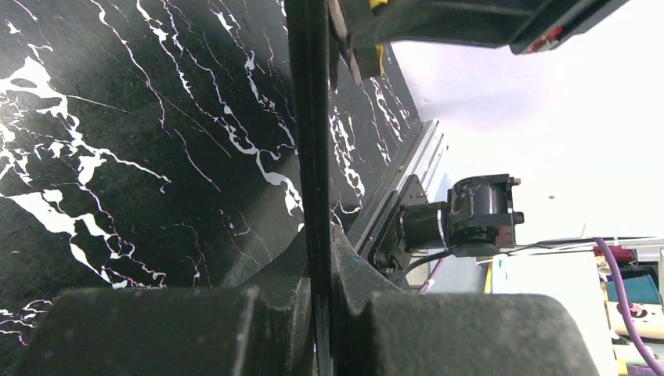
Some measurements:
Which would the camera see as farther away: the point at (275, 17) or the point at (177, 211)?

point at (275, 17)

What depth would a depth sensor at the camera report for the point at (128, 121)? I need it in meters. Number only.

0.21

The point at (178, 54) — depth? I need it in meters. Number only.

0.25

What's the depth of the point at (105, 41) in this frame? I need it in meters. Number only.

0.21

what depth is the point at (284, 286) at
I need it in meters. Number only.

0.08

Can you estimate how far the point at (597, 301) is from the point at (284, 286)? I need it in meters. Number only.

3.06

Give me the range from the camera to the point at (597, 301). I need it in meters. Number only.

2.34

